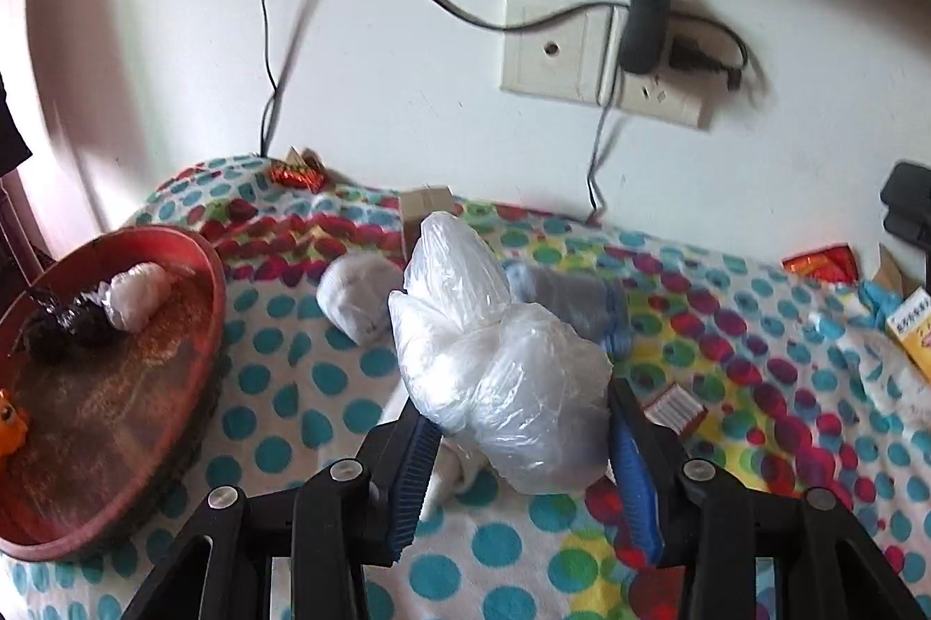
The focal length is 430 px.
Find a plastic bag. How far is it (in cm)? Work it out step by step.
Position in the image: (490, 367)
Edges: (440, 425), (547, 310)
Size in pixels = √((547 − 440)² + (425 − 310)²) = 157 px
Real size ≈ 3.9 cm
Distance from the camera = focal length × real size ÷ size in pixels = 430 × 3.9 ÷ 157 = 10.7 cm
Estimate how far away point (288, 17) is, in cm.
33.2
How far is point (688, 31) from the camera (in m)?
0.277
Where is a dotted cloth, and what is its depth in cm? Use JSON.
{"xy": [517, 600], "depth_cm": 16.3}
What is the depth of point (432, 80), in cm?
35.7
